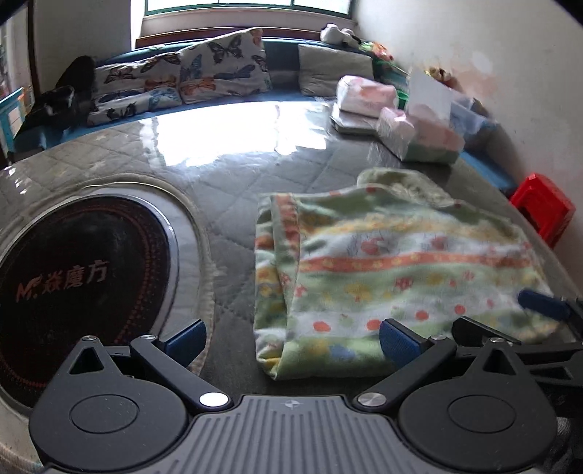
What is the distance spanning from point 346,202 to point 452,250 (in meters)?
0.104

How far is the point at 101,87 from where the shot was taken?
1109 millimetres

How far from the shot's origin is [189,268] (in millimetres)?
201

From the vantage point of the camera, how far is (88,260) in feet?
0.632

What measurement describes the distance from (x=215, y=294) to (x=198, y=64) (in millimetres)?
1743

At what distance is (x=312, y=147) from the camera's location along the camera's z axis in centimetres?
34.7

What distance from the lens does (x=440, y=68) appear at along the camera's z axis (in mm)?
1353

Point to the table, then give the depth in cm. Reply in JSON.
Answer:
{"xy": [233, 189], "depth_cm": 26.3}

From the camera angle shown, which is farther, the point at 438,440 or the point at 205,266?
the point at 205,266

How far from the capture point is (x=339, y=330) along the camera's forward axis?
0.152 metres

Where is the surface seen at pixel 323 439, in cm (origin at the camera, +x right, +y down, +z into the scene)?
(0.7, 4.0, 4.9)

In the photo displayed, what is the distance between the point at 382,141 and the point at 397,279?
291mm

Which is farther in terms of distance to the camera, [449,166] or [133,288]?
[449,166]

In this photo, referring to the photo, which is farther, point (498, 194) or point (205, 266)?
point (498, 194)

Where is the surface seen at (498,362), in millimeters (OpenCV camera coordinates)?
(73, 37, 70)

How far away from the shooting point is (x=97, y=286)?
0.178 metres

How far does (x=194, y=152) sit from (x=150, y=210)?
0.113 meters

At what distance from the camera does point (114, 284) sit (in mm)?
183
